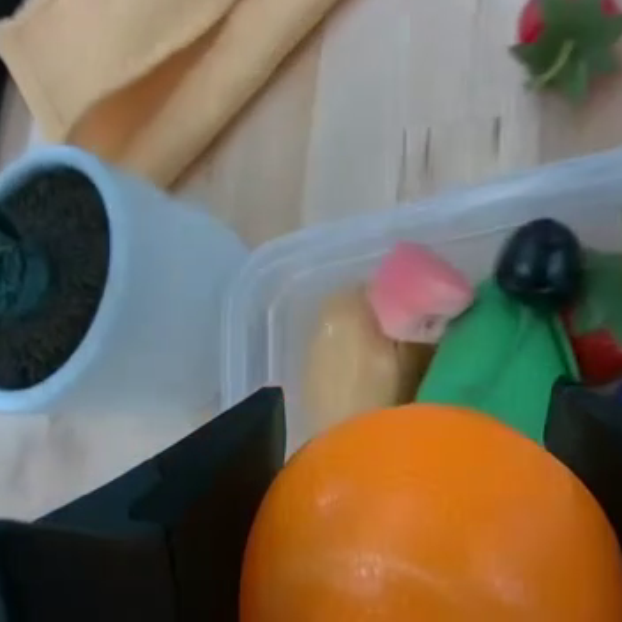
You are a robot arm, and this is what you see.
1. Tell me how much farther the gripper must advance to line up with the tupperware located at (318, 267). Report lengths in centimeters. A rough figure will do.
8 cm forward.
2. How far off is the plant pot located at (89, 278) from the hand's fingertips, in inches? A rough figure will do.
5 in away.
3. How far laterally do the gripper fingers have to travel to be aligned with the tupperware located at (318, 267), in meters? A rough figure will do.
Approximately 0.02 m left.
